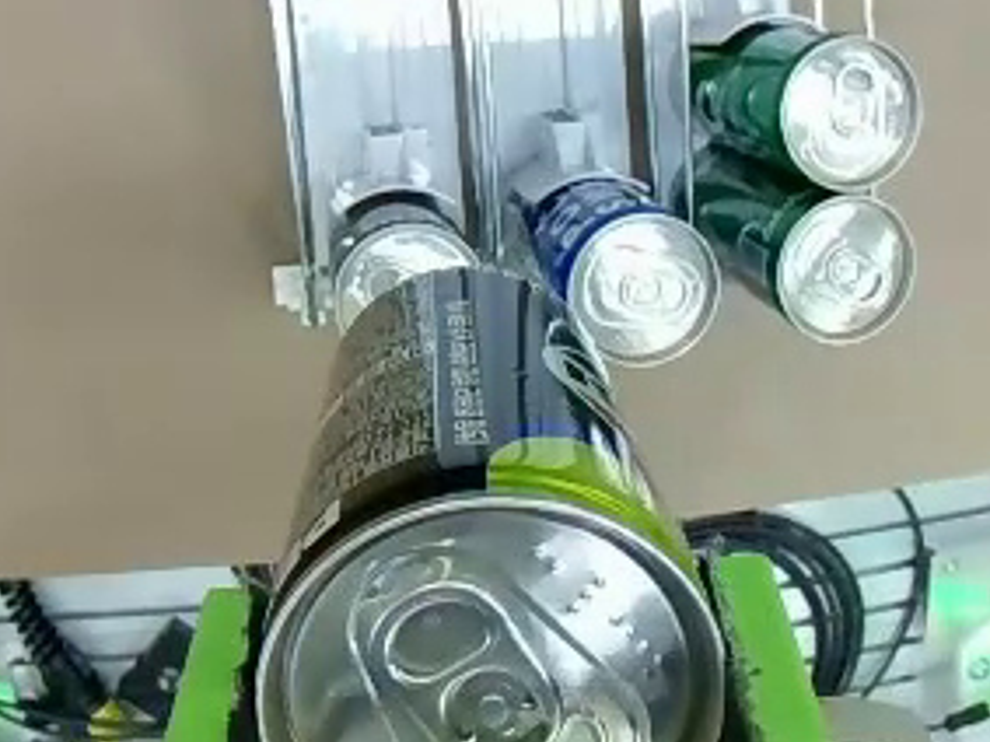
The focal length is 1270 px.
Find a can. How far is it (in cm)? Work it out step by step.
Pixel: (823, 257)
Endpoints: (777, 309), (815, 189)
Size in pixels = sqrt((815 - 777)^2 + (309 - 189)^2) = 126 px
True size ≈ 4.2 cm
Distance from the camera = focal length * true size / size in pixels = 1270 * 4.2 / 126 = 42.3 cm
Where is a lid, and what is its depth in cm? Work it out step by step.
Pixel: (488, 677)
Endpoints: (260, 691), (718, 691)
Size in pixels = 718 - 260 = 458 px
True size ≈ 4.6 cm
Distance from the camera = focal length * true size / size in pixels = 1270 * 4.6 / 458 = 12.8 cm
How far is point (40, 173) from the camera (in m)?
0.524
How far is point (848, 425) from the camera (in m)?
0.580
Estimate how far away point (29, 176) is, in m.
0.524
